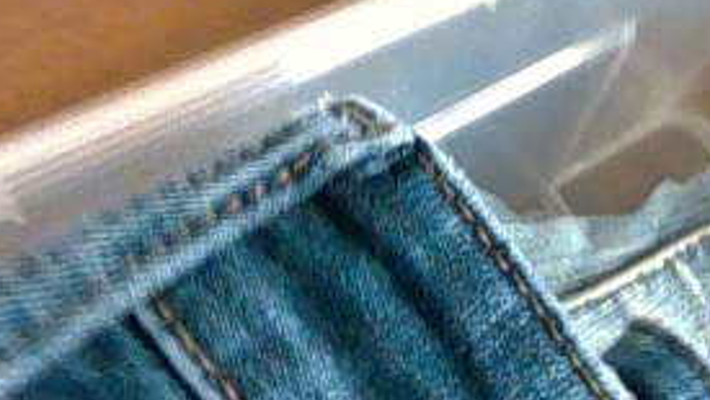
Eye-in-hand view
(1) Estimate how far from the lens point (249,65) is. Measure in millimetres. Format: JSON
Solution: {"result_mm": 132}
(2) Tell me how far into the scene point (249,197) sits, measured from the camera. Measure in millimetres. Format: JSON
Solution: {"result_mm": 107}
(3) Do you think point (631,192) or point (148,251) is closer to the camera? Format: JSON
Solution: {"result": "point (148,251)"}
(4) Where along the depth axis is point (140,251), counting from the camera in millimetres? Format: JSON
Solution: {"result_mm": 105}
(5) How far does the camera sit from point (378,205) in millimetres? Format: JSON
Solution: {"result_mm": 108}
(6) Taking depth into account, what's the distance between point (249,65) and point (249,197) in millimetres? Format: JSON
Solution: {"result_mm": 33}
